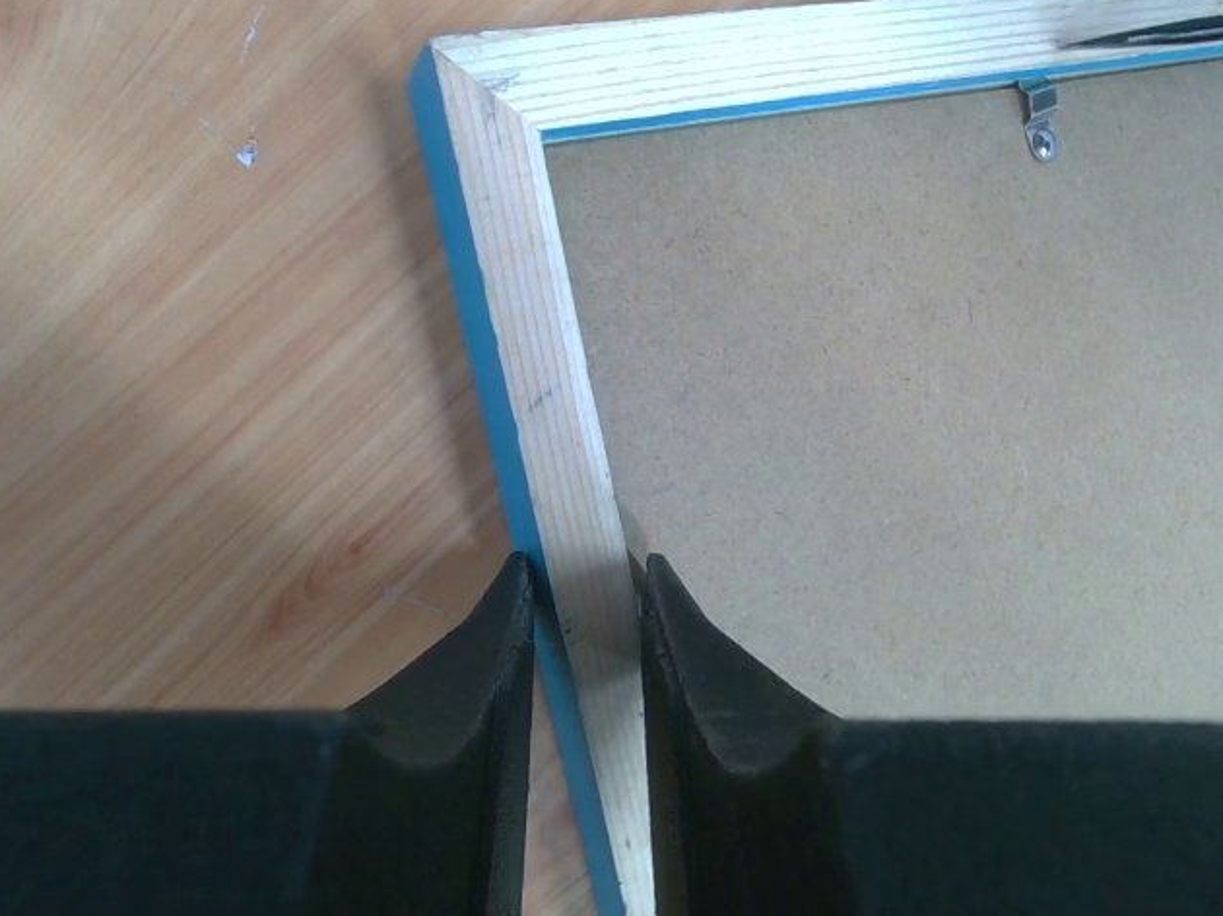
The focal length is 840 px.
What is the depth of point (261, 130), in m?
0.13
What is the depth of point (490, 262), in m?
0.13
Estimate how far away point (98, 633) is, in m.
0.13
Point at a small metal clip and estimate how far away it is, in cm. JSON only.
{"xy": [1039, 94], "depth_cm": 17.1}
